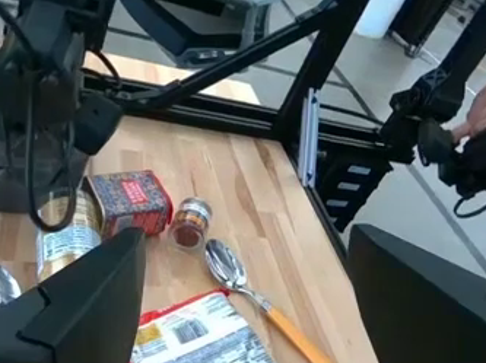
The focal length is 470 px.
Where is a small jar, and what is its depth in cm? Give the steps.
Position in the image: (190, 225)
Edge pixels: (182, 247), (199, 199)
Span in pixels = √((199 - 182)² + (247 - 199)²) = 51 px
Actual span ≈ 5.7 cm
Depth = focal length × actual span / span in pixels = 470 × 5.7 / 51 = 52.5 cm
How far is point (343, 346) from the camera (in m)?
0.50
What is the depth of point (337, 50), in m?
0.70
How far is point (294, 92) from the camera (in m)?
0.75
